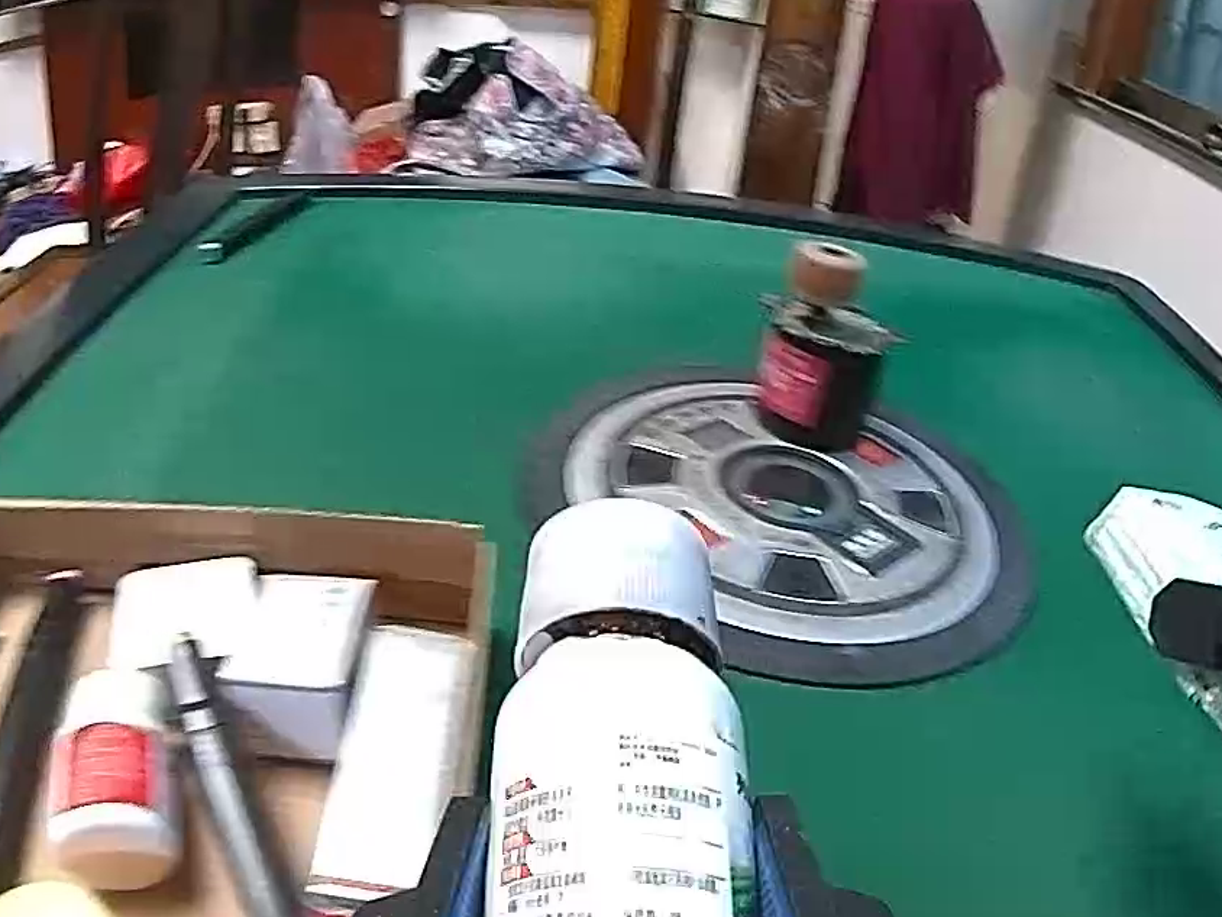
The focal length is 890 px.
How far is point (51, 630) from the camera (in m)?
0.252
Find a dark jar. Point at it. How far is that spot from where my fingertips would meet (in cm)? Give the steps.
Where the fingertips would meet: at (619, 824), depth ~ 13.1 cm
Dark jar: at (821, 355), depth ~ 37.8 cm
Ahead = object depth - fingertip depth = 37.8 - 13.1 = 24.7 cm
Right of the fingertips ~ 8.9 cm
Down from the fingertips ~ -13.9 cm
Total distance = sqrt(ahead**2 + right**2 + down**2) = sqrt(24.7**2 + 8.9**2 + (-13.9)**2) = 29.7 cm
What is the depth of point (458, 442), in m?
0.385
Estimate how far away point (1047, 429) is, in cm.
46.6
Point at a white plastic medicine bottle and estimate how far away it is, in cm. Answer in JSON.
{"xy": [618, 819], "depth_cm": 9.6}
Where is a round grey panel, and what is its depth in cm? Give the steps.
Location: (778, 543)
Edges: (560, 470), (1023, 605)
Apparent size = sqrt((1023 - 560)**2 + (605 - 470)**2) = 482 px
Real size ~ 20.1 cm
Distance from the camera = focal length * real size / apparent size = 890 * 20.1 / 482 = 37.1 cm
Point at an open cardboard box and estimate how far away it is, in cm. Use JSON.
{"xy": [220, 529], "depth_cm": 27.3}
